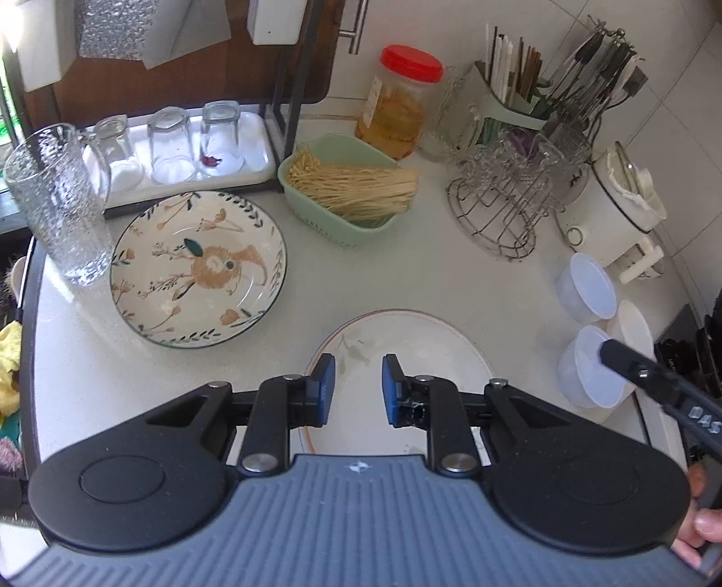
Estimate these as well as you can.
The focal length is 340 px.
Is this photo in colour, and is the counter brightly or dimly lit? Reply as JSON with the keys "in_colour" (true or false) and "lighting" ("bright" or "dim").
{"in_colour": true, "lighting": "bright"}
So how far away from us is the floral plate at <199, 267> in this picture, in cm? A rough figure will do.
Around 32 cm.
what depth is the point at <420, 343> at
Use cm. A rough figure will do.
Roughly 33 cm from the viewpoint.
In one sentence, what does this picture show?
It shows a two-fingered gripper above a white kitchen counter set with plates, glasses, utensils and containers.
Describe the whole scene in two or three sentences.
A black and blue-grey two-fingered gripper reaches over a white kitchen counter holding two decorated plates. Around them are glassware, a green basket of dry noodle-like strands, a red-lidded jar, a wire rack, utensils and some white bowls. A tiled wall runs behind the counter, and part of a person's hand shows at the right edge.
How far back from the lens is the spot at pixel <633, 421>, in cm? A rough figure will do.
It's roughly 47 cm from the lens.
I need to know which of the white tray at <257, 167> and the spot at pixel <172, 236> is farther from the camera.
The white tray at <257, 167> is deeper.
